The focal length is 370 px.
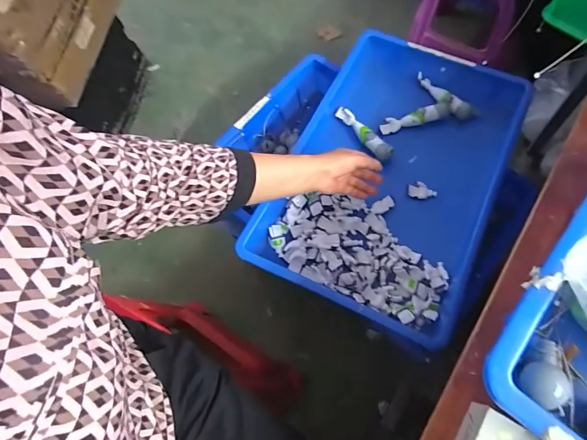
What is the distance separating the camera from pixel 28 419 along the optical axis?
0.21 meters

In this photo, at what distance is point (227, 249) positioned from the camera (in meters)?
1.17

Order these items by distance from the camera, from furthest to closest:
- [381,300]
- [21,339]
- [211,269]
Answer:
[211,269]
[381,300]
[21,339]

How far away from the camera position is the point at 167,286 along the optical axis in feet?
3.92

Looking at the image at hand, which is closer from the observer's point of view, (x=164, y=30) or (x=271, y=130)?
(x=271, y=130)

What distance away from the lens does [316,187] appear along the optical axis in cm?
53.9

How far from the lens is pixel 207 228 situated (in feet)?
3.80

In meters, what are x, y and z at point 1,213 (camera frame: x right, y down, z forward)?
(-0.140, -0.004, 0.202)

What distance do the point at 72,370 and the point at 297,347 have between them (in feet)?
2.93

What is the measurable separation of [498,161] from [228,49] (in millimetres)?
1324

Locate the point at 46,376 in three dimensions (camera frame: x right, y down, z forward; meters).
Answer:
(-0.123, 0.079, 0.210)

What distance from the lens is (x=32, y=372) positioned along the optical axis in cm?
20.4

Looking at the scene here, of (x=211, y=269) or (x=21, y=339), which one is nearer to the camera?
(x=21, y=339)

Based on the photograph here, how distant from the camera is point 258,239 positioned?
0.70m

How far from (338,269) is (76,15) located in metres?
1.11

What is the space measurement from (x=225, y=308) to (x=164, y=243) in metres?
0.27

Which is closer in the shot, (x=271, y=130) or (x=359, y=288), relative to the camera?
(x=359, y=288)

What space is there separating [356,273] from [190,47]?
1442mm

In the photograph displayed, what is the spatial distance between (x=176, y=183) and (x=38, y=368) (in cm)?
22.9

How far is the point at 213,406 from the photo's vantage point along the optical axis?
1.385 feet

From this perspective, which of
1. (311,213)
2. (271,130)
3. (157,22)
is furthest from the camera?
(157,22)

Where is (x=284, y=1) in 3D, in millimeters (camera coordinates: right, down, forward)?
(-25, -884, 1478)

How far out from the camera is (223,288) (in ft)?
3.88
